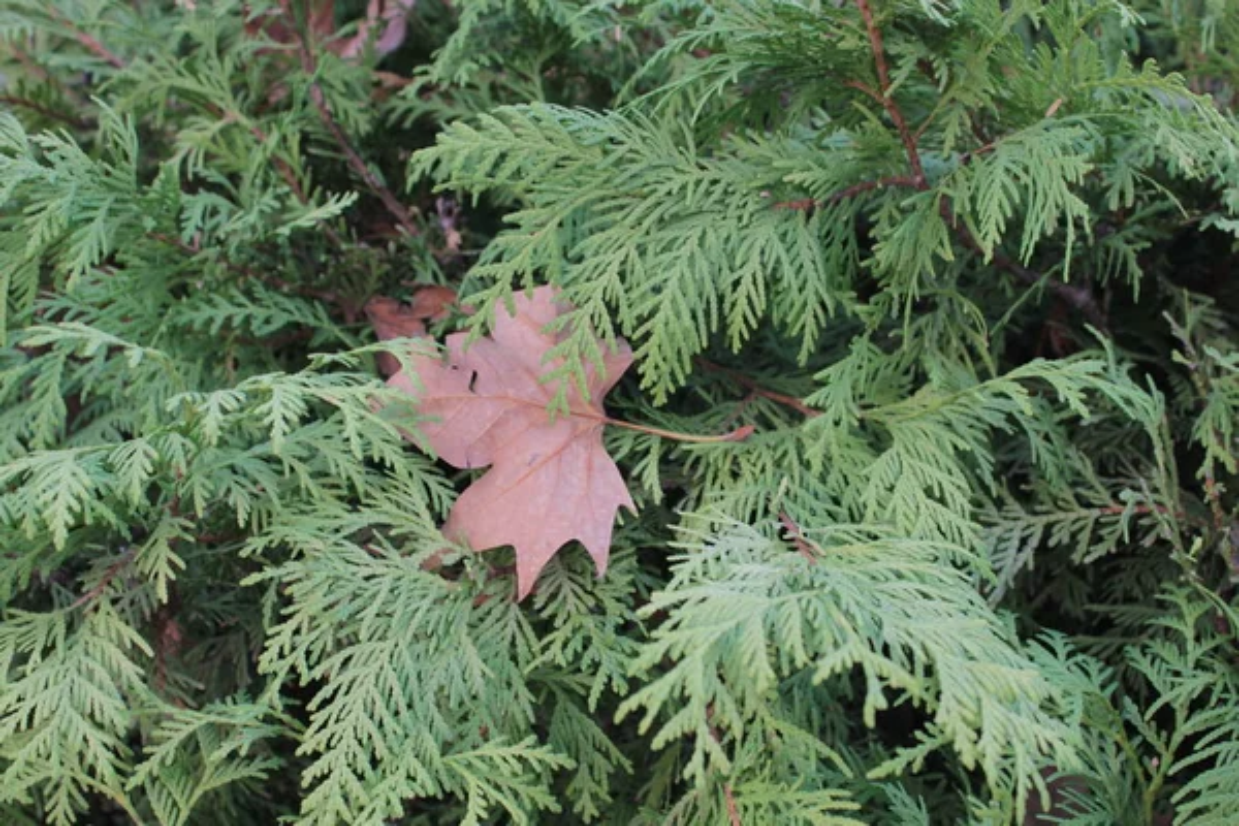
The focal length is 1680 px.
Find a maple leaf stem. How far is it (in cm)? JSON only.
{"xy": [684, 436], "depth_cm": 77.4}
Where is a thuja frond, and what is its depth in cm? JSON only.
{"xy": [837, 634], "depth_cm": 63.6}
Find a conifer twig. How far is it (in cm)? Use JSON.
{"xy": [760, 389], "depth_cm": 82.3}
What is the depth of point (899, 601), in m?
0.66
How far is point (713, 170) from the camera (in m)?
0.77
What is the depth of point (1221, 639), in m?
0.73
